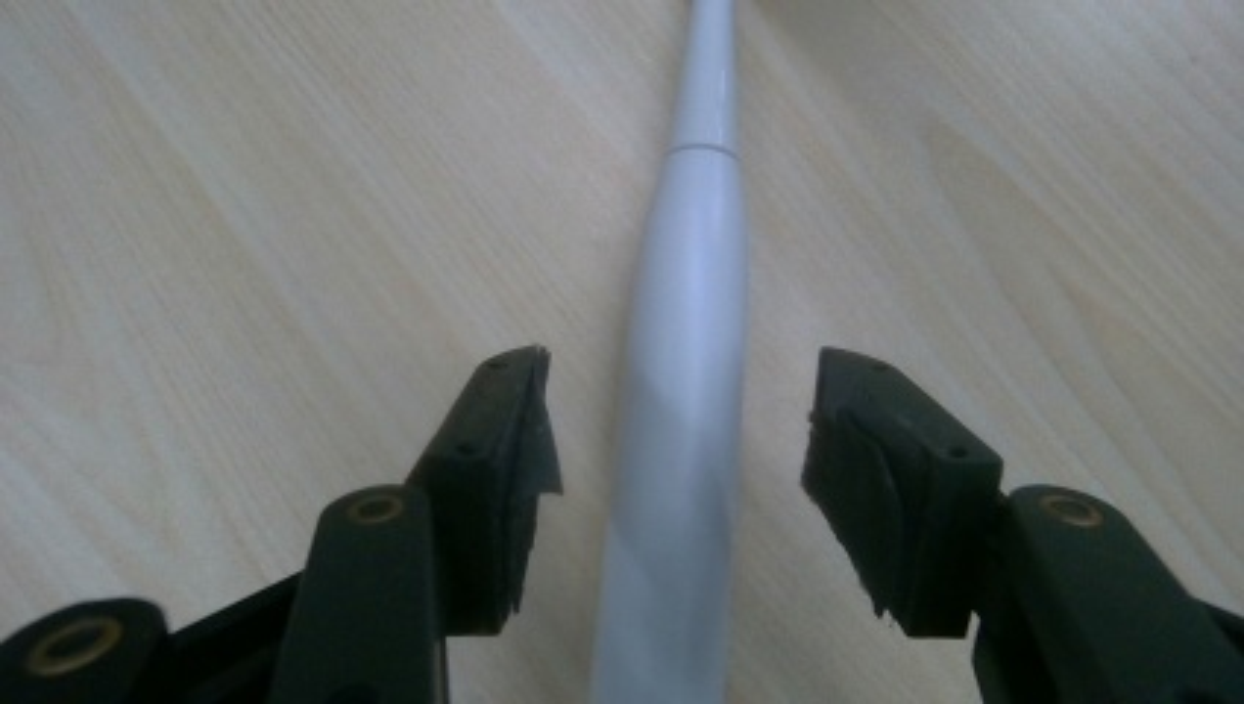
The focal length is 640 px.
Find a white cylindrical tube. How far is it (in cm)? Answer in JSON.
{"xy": [658, 664], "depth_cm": 12.0}
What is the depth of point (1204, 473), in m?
0.144
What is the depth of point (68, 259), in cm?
14.5
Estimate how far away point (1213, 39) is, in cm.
16.1
